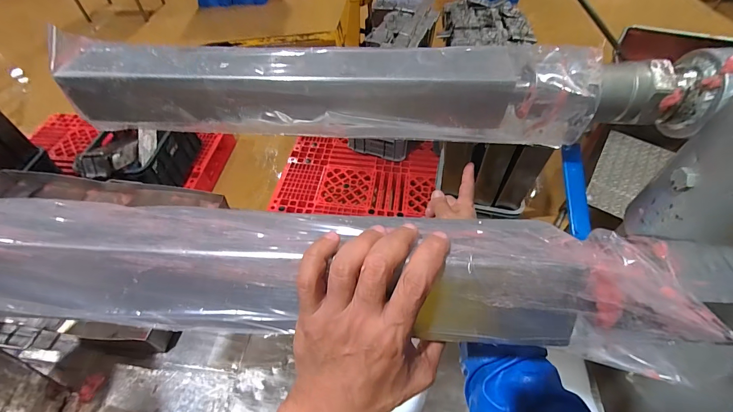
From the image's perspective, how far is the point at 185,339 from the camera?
0.76 meters

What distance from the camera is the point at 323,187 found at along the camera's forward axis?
68.54 inches

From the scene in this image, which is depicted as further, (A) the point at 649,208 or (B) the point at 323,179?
(B) the point at 323,179

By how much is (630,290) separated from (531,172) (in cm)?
103.4

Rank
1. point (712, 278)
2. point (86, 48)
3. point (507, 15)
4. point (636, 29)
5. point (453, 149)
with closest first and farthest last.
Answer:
point (712, 278), point (86, 48), point (453, 149), point (507, 15), point (636, 29)

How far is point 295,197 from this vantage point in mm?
1693

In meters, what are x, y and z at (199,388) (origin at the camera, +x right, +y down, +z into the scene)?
(-0.349, 0.381, 0.701)

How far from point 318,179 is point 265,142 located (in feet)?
1.81

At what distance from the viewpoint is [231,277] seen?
26.4 centimetres

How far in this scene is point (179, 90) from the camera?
442mm

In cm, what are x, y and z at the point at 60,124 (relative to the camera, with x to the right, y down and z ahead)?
(-173.7, -46.5, 190.5)

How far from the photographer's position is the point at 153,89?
448 mm

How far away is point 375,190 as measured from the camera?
1.75m

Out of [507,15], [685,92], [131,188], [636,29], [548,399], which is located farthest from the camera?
[636,29]

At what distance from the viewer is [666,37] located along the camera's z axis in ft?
5.39

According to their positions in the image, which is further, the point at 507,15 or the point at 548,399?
the point at 507,15

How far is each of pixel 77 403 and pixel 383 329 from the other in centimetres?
81.8

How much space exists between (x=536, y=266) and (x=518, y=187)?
1116mm

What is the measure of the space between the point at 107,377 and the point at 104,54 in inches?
26.05

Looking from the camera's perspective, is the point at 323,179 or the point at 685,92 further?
the point at 323,179

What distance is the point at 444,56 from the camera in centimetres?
42.7

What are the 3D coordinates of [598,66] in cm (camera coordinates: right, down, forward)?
(28.4, -17.1, 41.0)

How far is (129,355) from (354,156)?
136.7 cm
